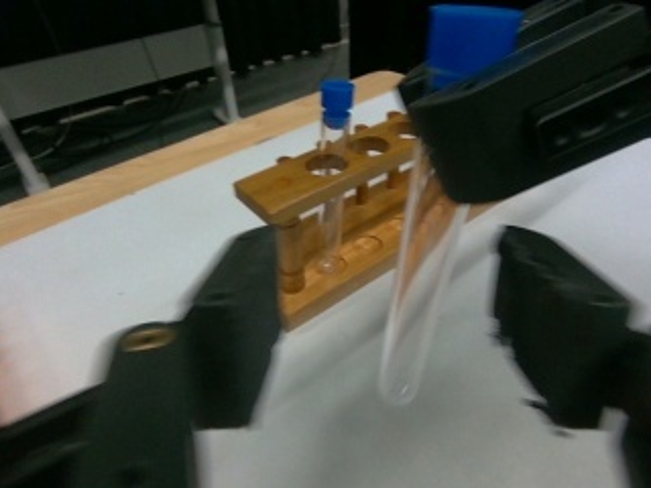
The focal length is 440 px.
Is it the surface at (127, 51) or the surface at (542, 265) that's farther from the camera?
The surface at (127, 51).
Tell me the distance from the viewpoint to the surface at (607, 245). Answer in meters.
Approximately 0.297 metres.
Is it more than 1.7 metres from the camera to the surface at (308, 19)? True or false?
True.
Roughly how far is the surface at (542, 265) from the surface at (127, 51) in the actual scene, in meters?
Approximately 1.762 metres.
